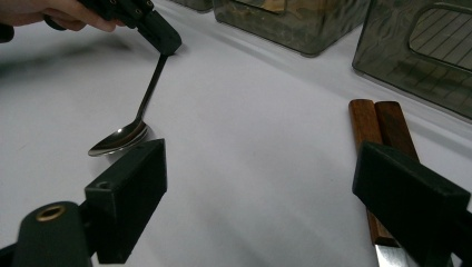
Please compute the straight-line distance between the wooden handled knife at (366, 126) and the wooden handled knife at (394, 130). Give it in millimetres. About 16 mm
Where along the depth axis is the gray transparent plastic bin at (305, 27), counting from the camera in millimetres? About 210 mm
